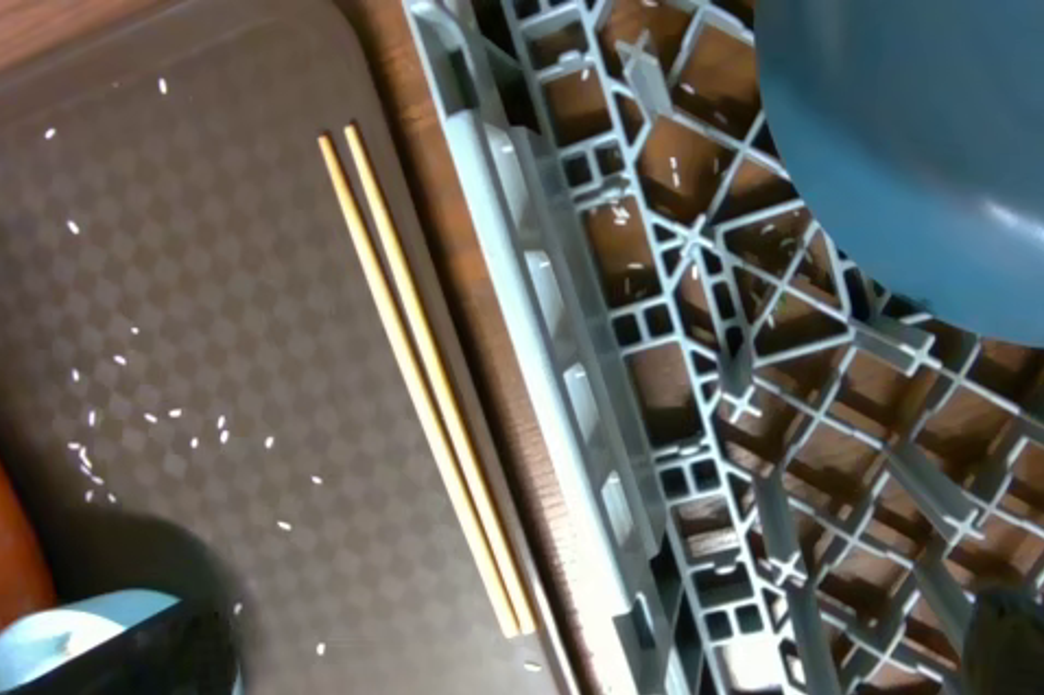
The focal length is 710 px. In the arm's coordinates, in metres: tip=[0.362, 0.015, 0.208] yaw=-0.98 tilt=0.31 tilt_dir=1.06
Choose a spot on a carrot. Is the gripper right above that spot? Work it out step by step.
Carrot: pixel (12, 580)
Spot straight below the gripper: (677, 396)
Error right in the picture: about -0.326 m
Error up in the picture: about -0.100 m
Picture right, in the arm's axes = (cos(yaw), sin(yaw)) = (cos(-0.98), sin(-0.98)) = (0.557, -0.830)
Picture up, in the arm's axes = (-sin(yaw), cos(yaw)) = (0.830, 0.557)
Move = error right * picture right + error up * picture up = -0.326 * (0.557, -0.830) + (-0.100) * (0.830, 0.557) = (-0.265, 0.215) m
Goal = tip + move = (0.362, 0.015) + (-0.265, 0.215) = (0.097, 0.230) m
Length of the move = sqrt((-0.265)^2 + 0.215^2) = 0.341 m
Lined up (within 0.02 m)? 0.341 >= 0.02, so no
